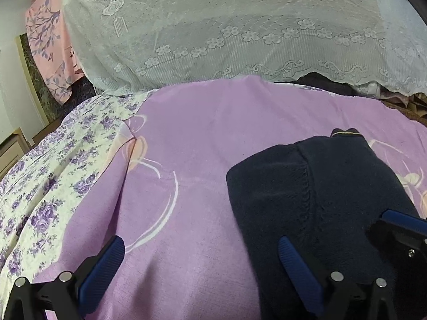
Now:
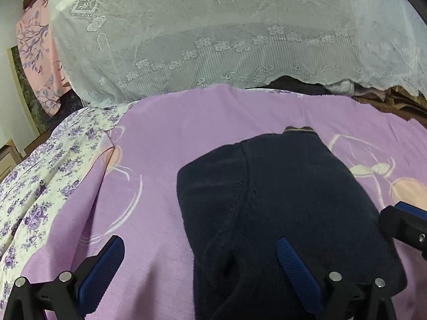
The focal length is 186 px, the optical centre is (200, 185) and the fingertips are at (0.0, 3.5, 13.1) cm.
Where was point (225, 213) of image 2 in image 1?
[295, 223]
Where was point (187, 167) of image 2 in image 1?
[238, 167]
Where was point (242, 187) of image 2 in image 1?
[310, 196]
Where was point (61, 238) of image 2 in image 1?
[76, 248]
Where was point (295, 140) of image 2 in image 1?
[348, 144]
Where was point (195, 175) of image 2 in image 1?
[250, 177]
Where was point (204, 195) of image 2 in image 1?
[265, 201]
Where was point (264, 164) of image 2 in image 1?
[327, 171]
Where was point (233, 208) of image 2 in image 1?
[304, 219]
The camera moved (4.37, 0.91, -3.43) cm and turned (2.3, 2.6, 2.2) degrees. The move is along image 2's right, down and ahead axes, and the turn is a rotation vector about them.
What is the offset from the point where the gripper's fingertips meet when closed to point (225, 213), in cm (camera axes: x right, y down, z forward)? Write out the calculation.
Match in image 1: (295, 223)
Lens distortion: too large to triangulate
Depth by eye ≈ 13.9 cm
Right of the camera = (x − centre x) × depth / focal length = (225 − 200) × 13.9 / 186 = 1.9 cm
Down from the camera = (y − centre y) × depth / focal length = (213 − 185) × 13.9 / 186 = 2.1 cm
Offset = (right, down, depth) − fingertips = (1.9, 2.1, 13.9) − (0.0, 3.5, 13.1) = (1.9, -1.4, 0.8) cm
Between the fingers? maybe
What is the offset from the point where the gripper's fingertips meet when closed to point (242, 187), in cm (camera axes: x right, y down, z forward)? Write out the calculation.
Match in image 1: (310, 196)
Lens distortion: too large to triangulate
Depth by eye ≈ 15.6 cm
Right of the camera = (x − centre x) × depth / focal length = (242 − 200) × 15.6 / 186 = 3.5 cm
Down from the camera = (y − centre y) × depth / focal length = (187 − 185) × 15.6 / 186 = 0.2 cm
Offset = (right, down, depth) − fingertips = (3.5, 0.2, 15.6) − (0.0, 3.5, 13.1) = (3.5, -3.3, 2.5) cm
Between the fingers? no
